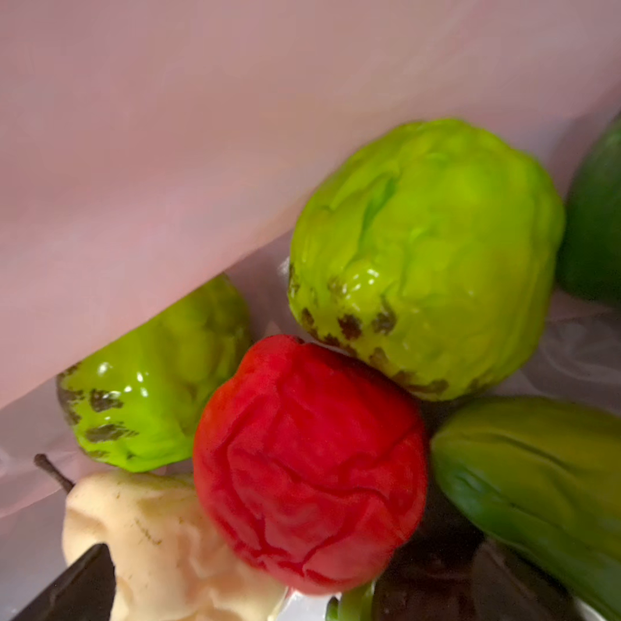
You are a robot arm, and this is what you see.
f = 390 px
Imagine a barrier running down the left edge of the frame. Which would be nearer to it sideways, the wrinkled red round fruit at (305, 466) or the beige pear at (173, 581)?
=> the beige pear
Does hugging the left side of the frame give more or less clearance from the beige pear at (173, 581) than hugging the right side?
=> less
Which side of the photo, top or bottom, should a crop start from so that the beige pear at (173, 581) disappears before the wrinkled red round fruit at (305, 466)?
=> bottom
